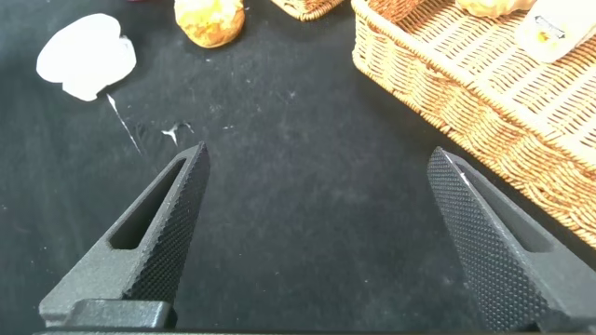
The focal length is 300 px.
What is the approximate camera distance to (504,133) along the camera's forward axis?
0.681 feet

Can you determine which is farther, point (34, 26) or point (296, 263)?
point (34, 26)

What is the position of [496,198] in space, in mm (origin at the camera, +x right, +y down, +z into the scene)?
(59, 8, 88)

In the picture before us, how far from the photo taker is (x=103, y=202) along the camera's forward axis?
294 millimetres

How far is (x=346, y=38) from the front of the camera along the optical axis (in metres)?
0.326

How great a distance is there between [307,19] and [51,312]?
14.00 inches

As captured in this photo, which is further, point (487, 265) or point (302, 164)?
point (302, 164)

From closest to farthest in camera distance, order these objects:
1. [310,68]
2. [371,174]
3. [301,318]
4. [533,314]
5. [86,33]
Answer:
[533,314], [301,318], [371,174], [310,68], [86,33]

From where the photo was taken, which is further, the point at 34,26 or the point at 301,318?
the point at 34,26

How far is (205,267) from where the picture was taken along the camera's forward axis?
249mm

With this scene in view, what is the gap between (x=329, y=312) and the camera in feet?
0.713

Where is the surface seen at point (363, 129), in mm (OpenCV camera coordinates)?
(61, -37, 275)

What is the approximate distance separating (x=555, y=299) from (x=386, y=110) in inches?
9.31

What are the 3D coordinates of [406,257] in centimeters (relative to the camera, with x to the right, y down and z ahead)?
(8.2, 6.4, 22.3)

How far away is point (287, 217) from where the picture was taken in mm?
254

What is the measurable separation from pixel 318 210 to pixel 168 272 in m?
0.173

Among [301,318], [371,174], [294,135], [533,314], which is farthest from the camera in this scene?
[294,135]

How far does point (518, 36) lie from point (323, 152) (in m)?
0.214

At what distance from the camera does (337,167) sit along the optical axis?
10.39 inches

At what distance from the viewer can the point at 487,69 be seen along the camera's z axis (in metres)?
0.281

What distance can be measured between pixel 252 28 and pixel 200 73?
84mm

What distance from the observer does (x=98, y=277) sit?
2.78 inches

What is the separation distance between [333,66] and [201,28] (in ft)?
0.509
